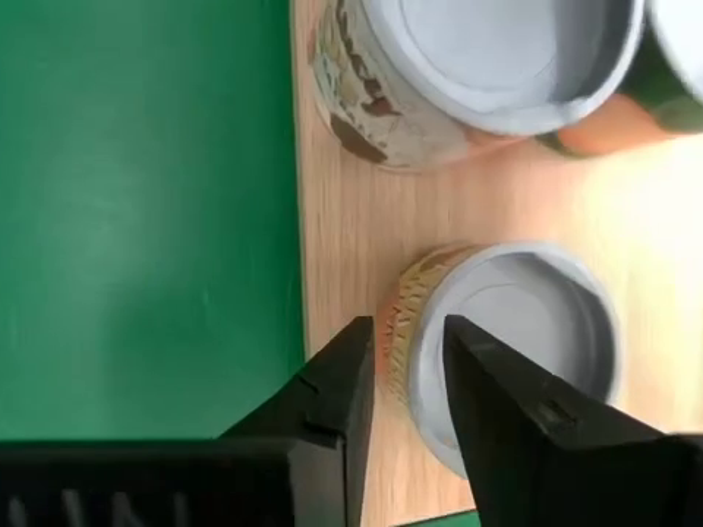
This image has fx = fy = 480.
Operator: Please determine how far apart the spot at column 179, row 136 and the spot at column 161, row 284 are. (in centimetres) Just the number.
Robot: 5.4
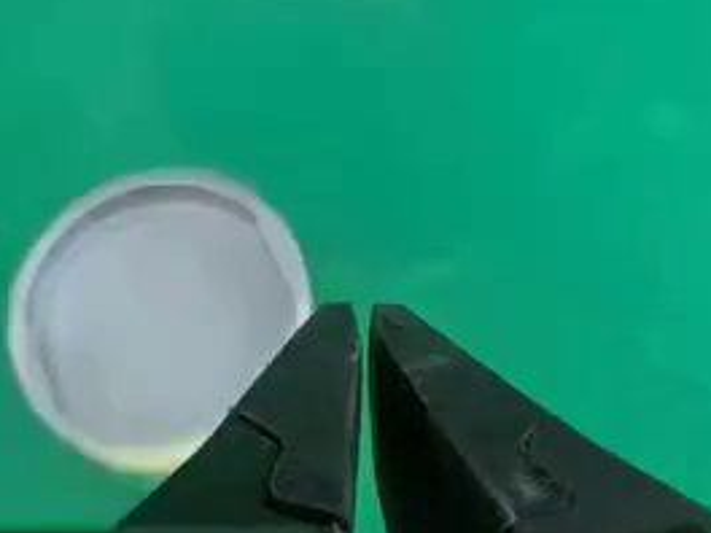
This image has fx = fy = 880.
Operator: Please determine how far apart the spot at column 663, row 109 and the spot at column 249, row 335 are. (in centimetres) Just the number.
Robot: 12.6
